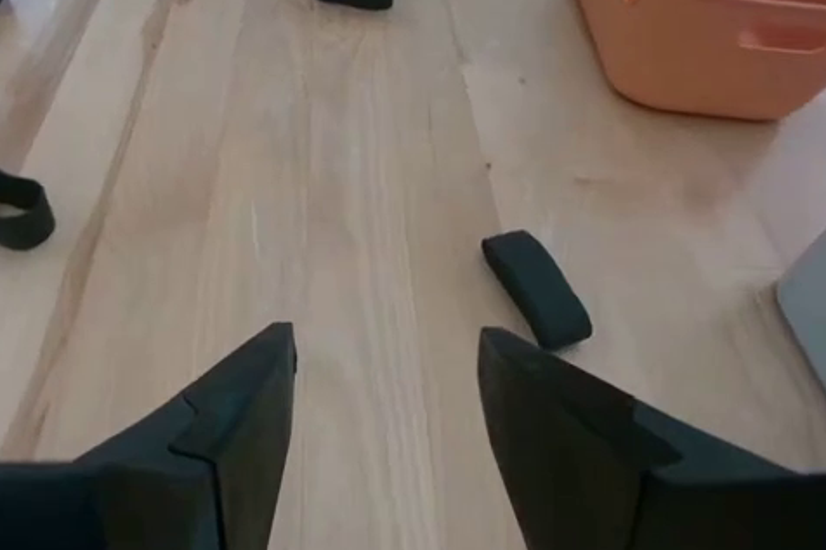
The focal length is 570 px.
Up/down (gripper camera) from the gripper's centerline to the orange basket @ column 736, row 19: up
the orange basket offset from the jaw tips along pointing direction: 8.1 in
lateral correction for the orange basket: right
